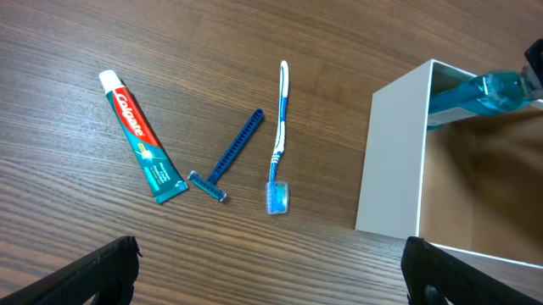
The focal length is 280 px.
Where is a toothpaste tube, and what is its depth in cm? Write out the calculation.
Position in the image: (166, 182)
Endpoints: (110, 70), (173, 196)
Apparent span = √((173 - 110)² + (196 - 70)²) = 141 px
Actual span ≈ 14.4 cm
Distance from the camera = focal length · actual span / apparent span = 280 · 14.4 / 141 = 28.6 cm
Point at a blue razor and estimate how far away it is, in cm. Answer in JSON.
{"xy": [206, 185], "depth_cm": 29.4}
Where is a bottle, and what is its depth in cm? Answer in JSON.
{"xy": [498, 92], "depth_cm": 24.3}
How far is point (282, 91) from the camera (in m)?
0.338
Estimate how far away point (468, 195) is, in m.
0.388
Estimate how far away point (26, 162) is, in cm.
26.3
